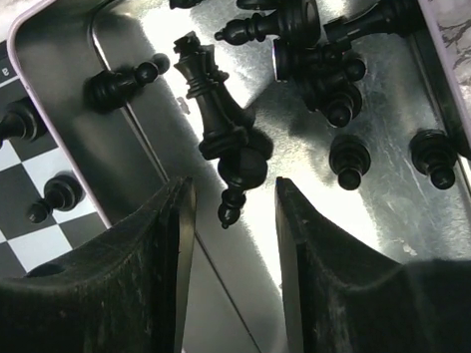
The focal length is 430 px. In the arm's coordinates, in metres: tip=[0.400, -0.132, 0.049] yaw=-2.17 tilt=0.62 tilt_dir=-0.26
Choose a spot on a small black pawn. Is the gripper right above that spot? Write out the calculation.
Small black pawn: pixel (228, 210)
Spot straight below the gripper: (247, 165)
Offset right in the picture ~ -0.009 m
Offset up in the picture ~ -0.022 m
Picture right, in the arm's axes = (cos(yaw), sin(yaw)) = (cos(-2.17), sin(-2.17)) = (-0.564, -0.826)
Picture up, in the arm's axes = (-sin(yaw), cos(yaw)) = (0.826, -0.564)
Move = offset right * picture right + offset up * picture up = -0.009 * (-0.564, -0.826) + (-0.022) * (0.826, -0.564) = (-0.013, 0.020) m
New position = tip + move = (0.400, -0.132) + (-0.013, 0.020) = (0.387, -0.112) m
Length of the move = sqrt((-0.013)**2 + 0.020**2) = 0.024 m
Lined up (within 0.02 m)? 0.024 >= 0.02, so no
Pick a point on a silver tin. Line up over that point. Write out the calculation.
Silver tin: pixel (422, 229)
Spot straight below the gripper: (247, 165)
Offset right in the picture ~ 0.069 m
Offset up in the picture ~ -0.028 m
Picture right, in the arm's axes = (cos(yaw), sin(yaw)) = (cos(-2.17), sin(-2.17)) = (-0.564, -0.826)
Picture up, in the arm's axes = (-sin(yaw), cos(yaw)) = (0.826, -0.564)
Move = offset right * picture right + offset up * picture up = 0.069 * (-0.564, -0.826) + (-0.028) * (0.826, -0.564) = (-0.062, -0.041) m
New position = tip + move = (0.400, -0.132) + (-0.062, -0.041) = (0.338, -0.173) m
Length of the move = sqrt((-0.062)**2 + (-0.041)**2) = 0.074 m
Lined up already (within 0.02 m)? 0.074 >= 0.02, so no
